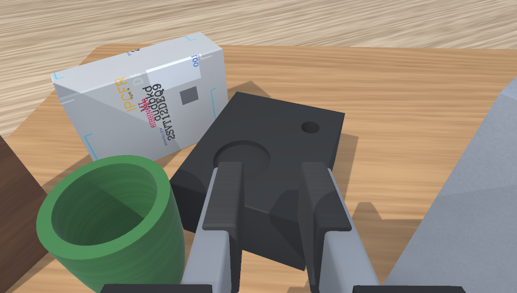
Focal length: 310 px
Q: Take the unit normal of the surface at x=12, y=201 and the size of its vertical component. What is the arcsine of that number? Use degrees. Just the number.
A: 0
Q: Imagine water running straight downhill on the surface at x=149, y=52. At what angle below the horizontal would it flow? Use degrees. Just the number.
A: 0
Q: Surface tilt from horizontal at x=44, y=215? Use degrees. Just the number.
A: 0
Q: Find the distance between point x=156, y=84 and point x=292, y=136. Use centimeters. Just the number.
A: 8.6
